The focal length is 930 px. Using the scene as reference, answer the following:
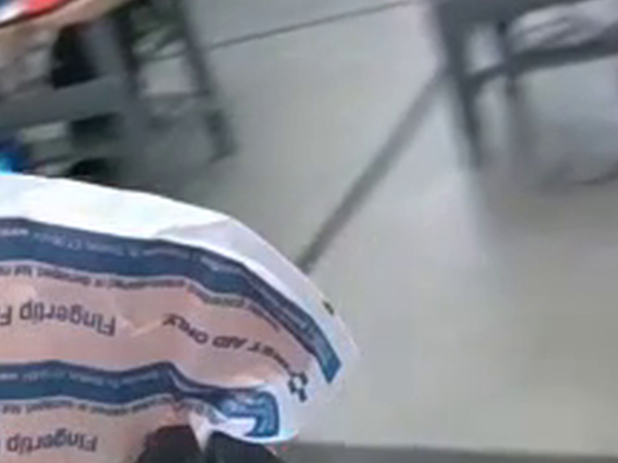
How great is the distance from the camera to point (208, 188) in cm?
386.6

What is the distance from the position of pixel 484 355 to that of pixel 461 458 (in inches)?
15.30

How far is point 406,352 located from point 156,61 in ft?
8.232

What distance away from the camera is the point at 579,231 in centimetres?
280.3

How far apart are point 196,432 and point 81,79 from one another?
4.039m

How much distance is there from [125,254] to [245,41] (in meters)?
5.248

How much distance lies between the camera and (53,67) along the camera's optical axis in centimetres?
404.9

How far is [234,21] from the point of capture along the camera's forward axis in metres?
5.434

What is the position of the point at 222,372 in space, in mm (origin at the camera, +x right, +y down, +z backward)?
(-10, 16, -108)

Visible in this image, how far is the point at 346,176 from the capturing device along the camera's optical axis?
362.3cm

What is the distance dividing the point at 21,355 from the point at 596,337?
2.330m

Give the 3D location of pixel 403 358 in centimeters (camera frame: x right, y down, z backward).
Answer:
(23.1, 32.4, -244.2)

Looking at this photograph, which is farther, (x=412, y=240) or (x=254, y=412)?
(x=412, y=240)

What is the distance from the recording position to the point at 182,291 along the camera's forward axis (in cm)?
10.5

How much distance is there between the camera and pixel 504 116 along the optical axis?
12.287 ft

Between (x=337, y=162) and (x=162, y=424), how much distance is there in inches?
145.87

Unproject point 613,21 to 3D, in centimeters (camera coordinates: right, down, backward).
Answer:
(97.9, -68.1, -341.0)

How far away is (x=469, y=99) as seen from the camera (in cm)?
348.9

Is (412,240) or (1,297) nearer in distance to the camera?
(1,297)

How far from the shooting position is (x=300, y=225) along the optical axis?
11.035ft
